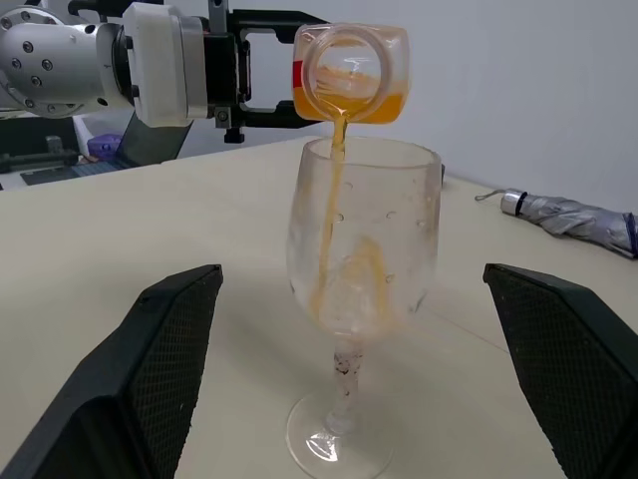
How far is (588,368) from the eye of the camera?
6.6cm

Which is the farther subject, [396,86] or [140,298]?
[396,86]

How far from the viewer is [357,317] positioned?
0.178m

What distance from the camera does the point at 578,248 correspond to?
1.544ft

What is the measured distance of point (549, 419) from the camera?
0.075 meters

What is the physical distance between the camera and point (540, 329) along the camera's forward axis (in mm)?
79

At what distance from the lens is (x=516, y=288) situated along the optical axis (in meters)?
0.088

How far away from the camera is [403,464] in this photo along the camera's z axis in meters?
0.223

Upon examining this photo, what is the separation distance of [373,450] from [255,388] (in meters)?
0.087

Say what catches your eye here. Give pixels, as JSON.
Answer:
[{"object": "glass", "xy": [365, 240]}]

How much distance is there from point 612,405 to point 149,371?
0.073 metres

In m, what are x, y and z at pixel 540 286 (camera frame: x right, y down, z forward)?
(0.047, 0.009, 0.080)

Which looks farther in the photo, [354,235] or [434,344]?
[434,344]

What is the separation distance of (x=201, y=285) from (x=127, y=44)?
14.9 cm

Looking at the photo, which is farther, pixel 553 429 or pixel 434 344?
pixel 434 344

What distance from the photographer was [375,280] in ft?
0.562

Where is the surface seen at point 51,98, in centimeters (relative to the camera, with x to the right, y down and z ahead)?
(-15.0, -8.3, 22.2)

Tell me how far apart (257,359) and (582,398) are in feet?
0.813
